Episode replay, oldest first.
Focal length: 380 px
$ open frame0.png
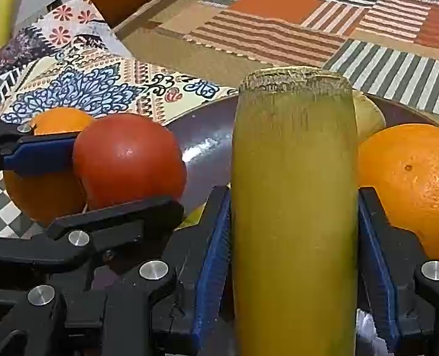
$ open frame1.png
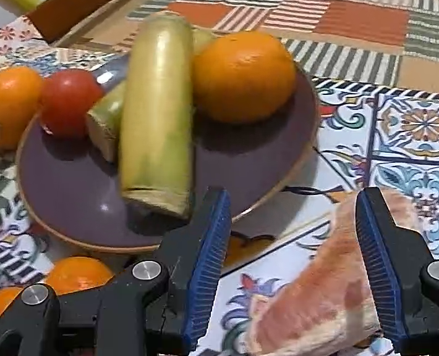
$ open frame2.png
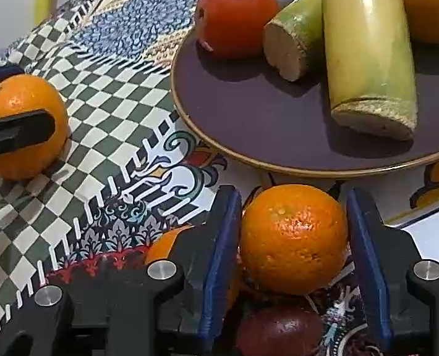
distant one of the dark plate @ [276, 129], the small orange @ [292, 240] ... dark plate
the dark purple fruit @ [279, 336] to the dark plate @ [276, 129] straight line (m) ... 0.094
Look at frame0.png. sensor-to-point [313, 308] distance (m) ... 0.097
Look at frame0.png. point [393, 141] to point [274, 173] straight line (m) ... 0.060
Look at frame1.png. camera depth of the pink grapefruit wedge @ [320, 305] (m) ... 0.142
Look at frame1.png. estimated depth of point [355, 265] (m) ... 0.147
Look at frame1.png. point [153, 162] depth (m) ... 0.173
